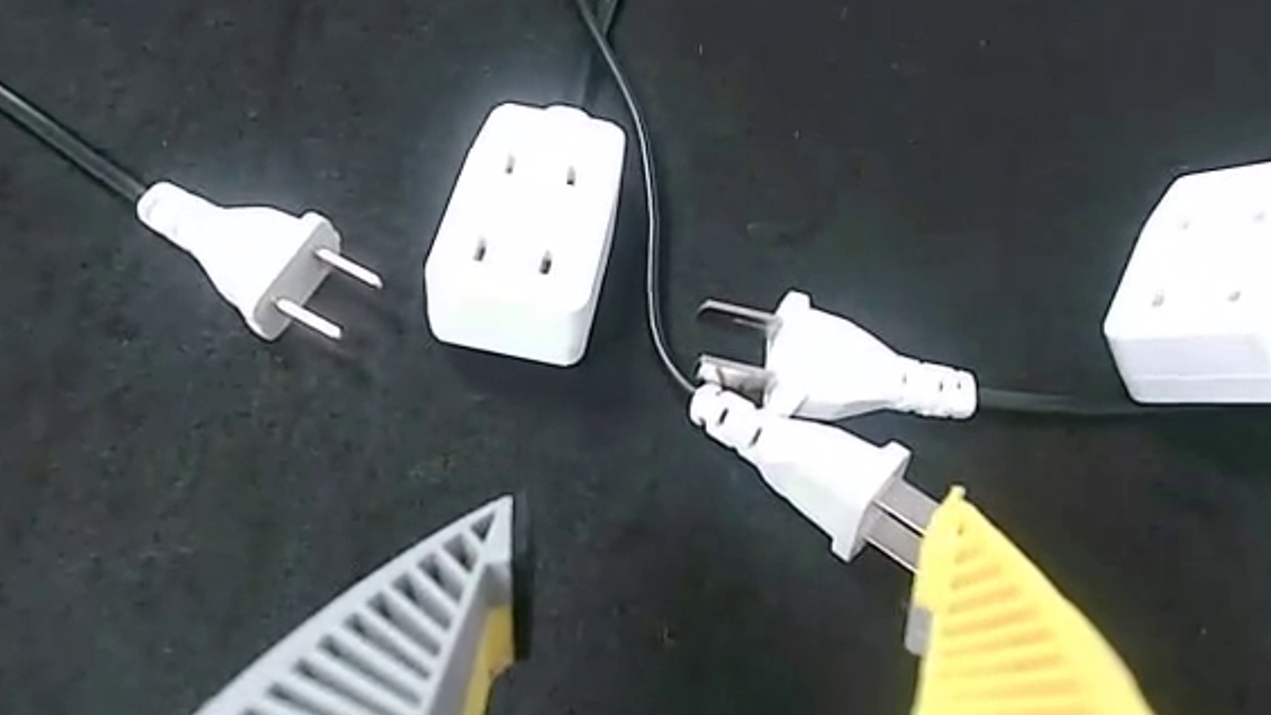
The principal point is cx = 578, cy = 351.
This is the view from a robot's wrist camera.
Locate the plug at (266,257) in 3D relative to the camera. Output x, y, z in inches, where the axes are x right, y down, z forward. -2.3, -0.7, 7.5
